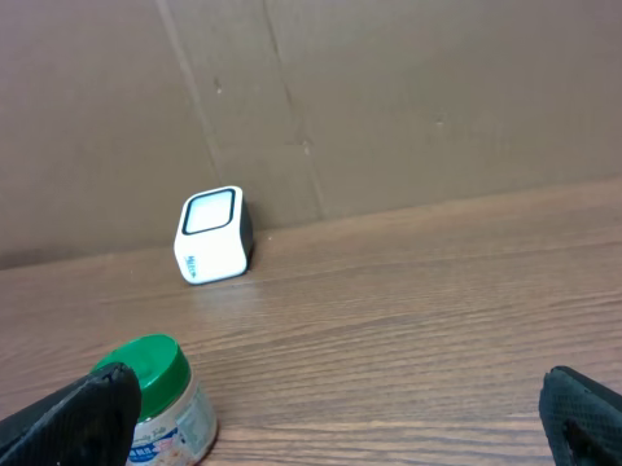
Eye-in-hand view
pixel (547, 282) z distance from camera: 379 mm
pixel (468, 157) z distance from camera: 562 mm
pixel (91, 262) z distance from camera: 758 mm
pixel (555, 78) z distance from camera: 493 mm
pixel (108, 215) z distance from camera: 753 mm
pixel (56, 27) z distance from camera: 613 mm
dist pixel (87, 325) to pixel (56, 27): 418 mm
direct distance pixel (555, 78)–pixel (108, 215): 718 mm
